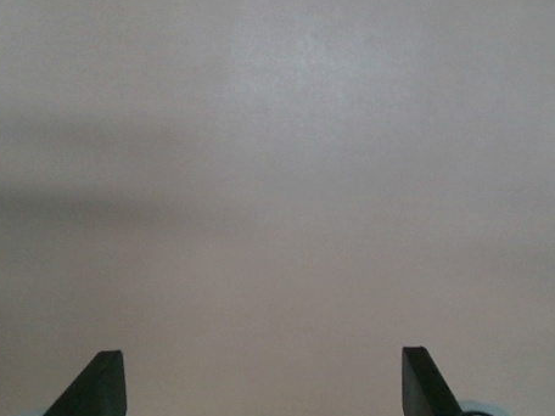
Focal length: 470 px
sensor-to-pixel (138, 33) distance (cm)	49.5
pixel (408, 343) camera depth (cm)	63.7
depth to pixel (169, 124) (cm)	52.3
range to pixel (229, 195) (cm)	55.2
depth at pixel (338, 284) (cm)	60.1
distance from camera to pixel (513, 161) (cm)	59.4
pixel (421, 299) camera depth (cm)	62.4
